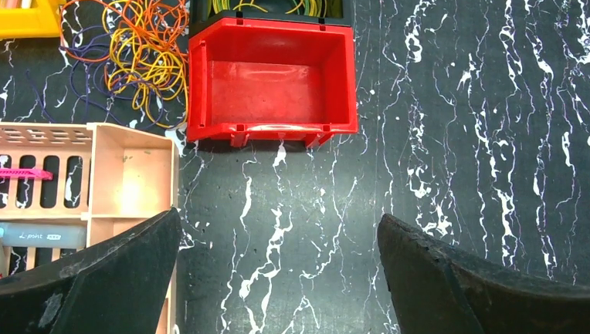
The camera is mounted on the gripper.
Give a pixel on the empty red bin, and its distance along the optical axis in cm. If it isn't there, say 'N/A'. (269, 129), 34 cm
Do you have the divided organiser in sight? Yes.
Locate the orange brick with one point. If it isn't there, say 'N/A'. N/A
